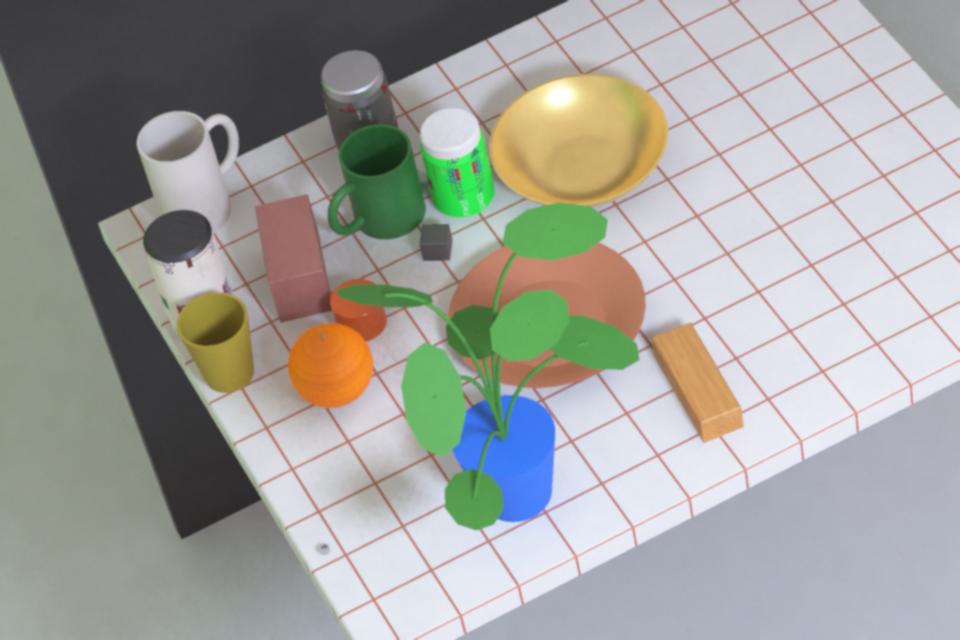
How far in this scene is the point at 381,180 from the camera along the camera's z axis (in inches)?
117.28

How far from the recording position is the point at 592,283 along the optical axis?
295.8 centimetres

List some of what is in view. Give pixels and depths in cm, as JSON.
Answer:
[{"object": "block", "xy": [436, 242], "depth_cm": 299.5}]

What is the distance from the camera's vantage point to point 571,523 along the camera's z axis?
278.9cm

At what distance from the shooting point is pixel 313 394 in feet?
9.43

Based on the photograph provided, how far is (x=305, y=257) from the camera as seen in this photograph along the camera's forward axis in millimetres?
2962

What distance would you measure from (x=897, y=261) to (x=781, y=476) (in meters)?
0.81

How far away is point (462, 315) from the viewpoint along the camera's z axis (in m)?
2.78

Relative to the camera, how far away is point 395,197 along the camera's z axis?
3001 mm

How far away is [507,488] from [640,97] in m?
0.51

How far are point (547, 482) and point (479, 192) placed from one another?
14.54 inches

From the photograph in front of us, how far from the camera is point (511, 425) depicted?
2.76 m

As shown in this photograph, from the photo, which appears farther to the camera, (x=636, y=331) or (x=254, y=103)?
(x=254, y=103)

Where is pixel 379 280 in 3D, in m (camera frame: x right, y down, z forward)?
(-0.097, -0.038, 3.010)

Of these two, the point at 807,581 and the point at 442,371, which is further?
the point at 807,581

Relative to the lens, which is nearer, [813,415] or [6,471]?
[813,415]

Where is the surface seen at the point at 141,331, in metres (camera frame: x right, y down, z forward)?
(-0.379, 0.013, 3.500)

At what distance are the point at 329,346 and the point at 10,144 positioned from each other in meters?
1.49
